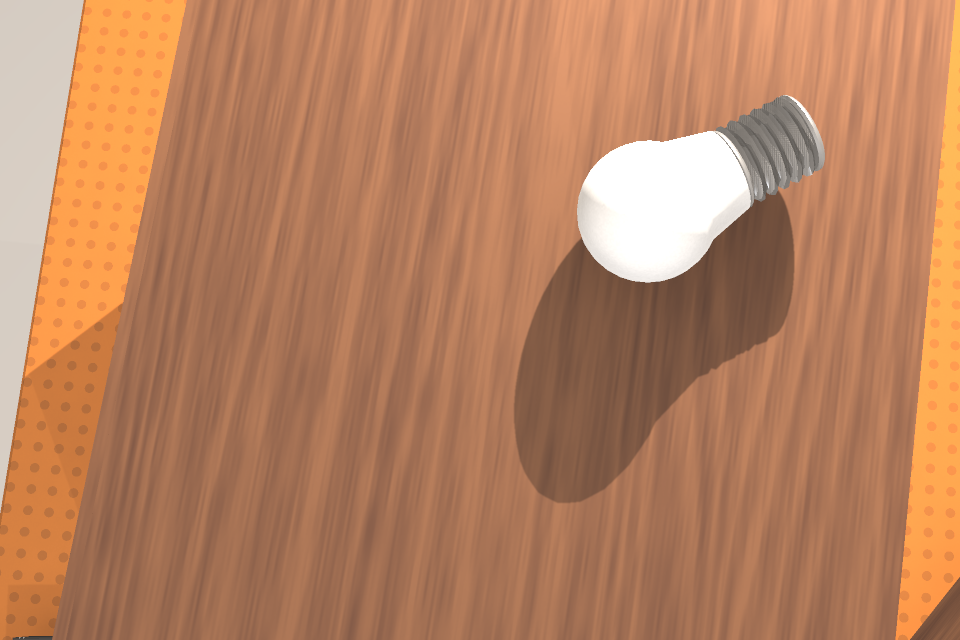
Query: What's the straight distance from the surface at column 191, row 99 over to the bulb at column 691, row 189 in inches? Round it. Number only.
Result: 6
Query: closer to camera: the surface at column 952, row 590 or the bulb at column 691, row 189?
Result: bulb at column 691, row 189
Query: Give the depth of the surface at column 888, row 302 relative to the camera. [inches] Round it. Number only.
Result: 17
Query: From where this photo was taken, how far away is the surface at column 96, row 506 in inches? Round it. Number only.
Result: 16
Query: Report the depth value at the surface at column 191, row 99. [inches] Round it. Number only.
Result: 17
Query: Give me the range from the camera to the surface at column 938, row 609. [inches] Round it. Number only.
Result: 28
Query: quick q: the surface at column 122, row 277 under 22in from the cam?
Result: nope
Query: How far are the surface at column 410, row 306 and the surface at column 952, row 590 from each other in inches? Round it. Number only.
Result: 16
